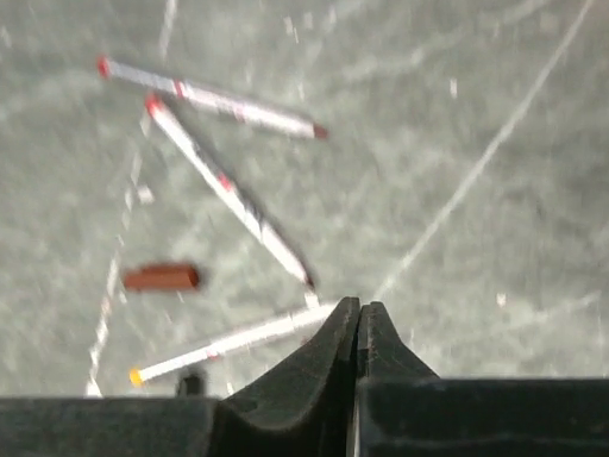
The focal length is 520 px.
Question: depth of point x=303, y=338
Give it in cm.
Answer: 28

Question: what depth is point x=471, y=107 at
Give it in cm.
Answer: 25

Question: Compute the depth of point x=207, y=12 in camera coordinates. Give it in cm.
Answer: 29

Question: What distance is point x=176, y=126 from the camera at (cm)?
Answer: 30

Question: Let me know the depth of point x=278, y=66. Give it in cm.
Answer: 28

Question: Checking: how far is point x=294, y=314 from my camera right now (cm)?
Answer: 27

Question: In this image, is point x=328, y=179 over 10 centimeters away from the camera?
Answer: Yes

